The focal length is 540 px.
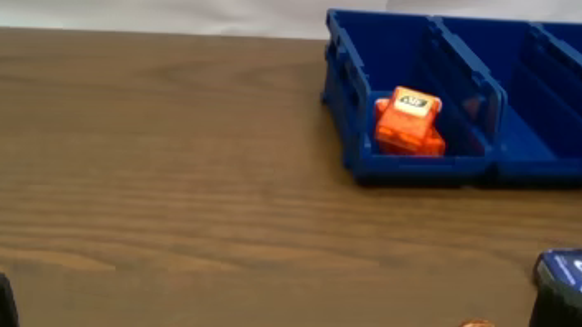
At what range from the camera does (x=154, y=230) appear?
34.7 centimetres

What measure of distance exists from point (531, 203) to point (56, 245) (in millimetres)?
337

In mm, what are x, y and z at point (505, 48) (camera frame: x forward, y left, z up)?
(518, -206, 111)

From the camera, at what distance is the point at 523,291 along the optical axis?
0.341 metres

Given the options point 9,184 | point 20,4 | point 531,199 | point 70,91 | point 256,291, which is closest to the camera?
point 256,291

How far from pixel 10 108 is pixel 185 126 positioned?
15.2 cm

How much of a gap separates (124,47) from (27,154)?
0.675ft

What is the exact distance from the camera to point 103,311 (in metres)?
0.294

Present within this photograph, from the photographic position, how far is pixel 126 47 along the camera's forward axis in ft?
1.844

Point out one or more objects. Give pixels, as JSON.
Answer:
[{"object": "tray", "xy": [538, 152]}]

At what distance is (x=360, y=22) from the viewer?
48.5cm

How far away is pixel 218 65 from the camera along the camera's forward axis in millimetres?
547

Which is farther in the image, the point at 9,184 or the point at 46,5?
the point at 46,5

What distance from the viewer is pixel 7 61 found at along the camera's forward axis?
0.507 metres

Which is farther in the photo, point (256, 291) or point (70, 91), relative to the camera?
point (70, 91)

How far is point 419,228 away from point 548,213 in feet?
0.346

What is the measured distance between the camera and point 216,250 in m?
0.340

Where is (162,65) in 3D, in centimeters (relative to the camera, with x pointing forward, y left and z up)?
(53.4, 13.2, 10.0)
